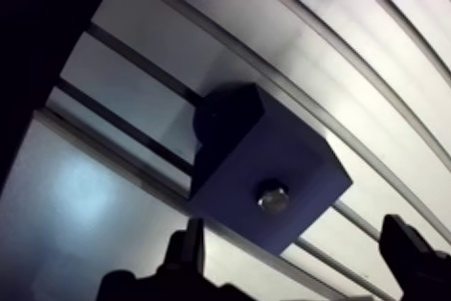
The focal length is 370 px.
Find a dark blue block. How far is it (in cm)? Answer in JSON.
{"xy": [264, 152], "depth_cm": 21.3}
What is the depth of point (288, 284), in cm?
34.7
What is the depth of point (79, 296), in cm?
34.9
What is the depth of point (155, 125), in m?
0.275
